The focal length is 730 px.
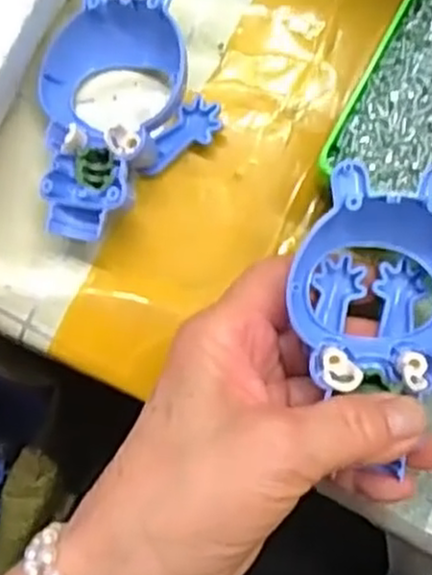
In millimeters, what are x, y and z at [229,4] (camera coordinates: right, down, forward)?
(6, -119, 302)

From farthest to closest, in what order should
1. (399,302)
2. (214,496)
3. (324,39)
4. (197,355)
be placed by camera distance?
(324,39)
(399,302)
(197,355)
(214,496)

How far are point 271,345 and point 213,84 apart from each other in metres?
0.115

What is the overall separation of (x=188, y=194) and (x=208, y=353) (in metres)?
0.082

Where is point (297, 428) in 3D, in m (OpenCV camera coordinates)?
(0.024, 0.042, 0.221)

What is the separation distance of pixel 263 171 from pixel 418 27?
79mm

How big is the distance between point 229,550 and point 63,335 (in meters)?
0.115

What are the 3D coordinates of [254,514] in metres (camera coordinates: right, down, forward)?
(0.011, 0.066, 0.218)

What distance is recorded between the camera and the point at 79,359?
29.7 cm

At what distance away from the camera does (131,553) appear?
0.715 feet

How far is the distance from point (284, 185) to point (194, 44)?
0.071 metres

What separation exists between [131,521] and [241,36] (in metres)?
0.196

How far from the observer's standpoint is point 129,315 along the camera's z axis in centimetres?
29.9

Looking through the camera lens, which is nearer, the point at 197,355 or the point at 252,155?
the point at 197,355

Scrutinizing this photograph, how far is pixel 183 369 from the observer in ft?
0.791

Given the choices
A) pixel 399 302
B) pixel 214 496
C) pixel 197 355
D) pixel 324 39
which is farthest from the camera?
pixel 324 39

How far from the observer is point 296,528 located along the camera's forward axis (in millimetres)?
406

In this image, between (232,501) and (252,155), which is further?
(252,155)

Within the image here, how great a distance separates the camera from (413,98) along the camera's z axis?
0.273 m

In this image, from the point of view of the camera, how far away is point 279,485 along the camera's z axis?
219 mm

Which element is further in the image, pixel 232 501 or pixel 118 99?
pixel 118 99

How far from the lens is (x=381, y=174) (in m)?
0.273

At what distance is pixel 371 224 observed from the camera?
0.258 metres
